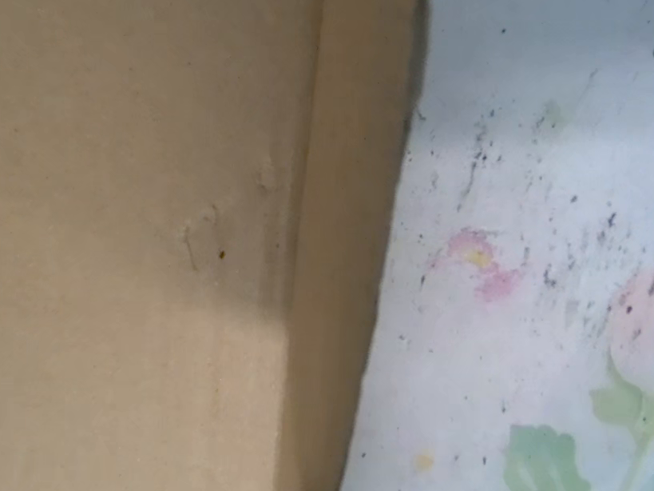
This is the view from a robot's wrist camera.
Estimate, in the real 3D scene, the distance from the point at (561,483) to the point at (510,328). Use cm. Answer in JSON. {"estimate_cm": 6.4}
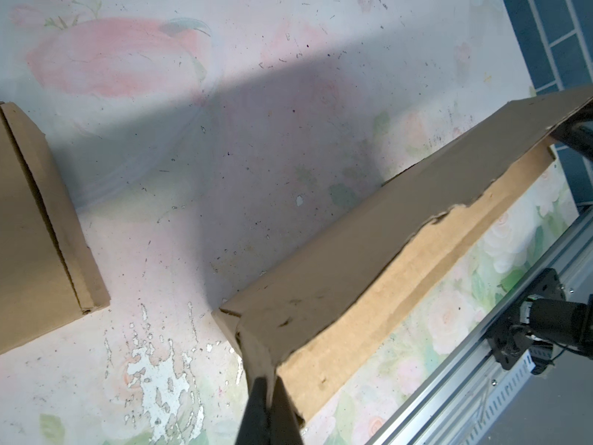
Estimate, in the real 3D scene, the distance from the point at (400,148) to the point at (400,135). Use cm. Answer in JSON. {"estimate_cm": 1.8}
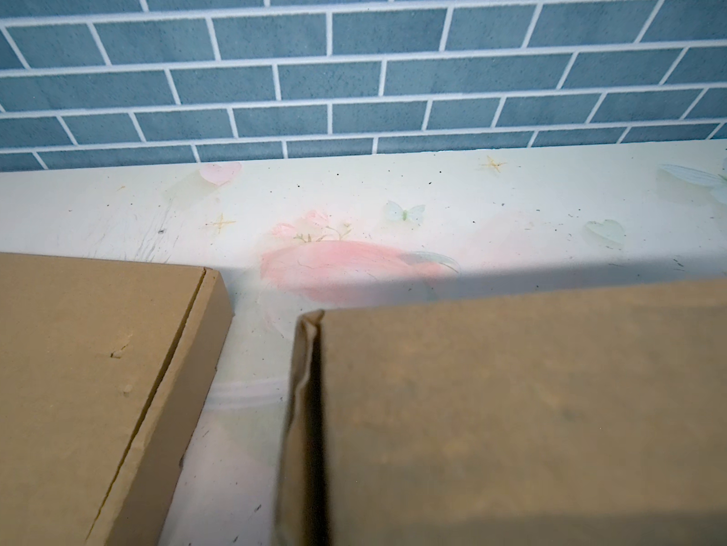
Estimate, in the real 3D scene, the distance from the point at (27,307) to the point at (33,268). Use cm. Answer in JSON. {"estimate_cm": 3.6}
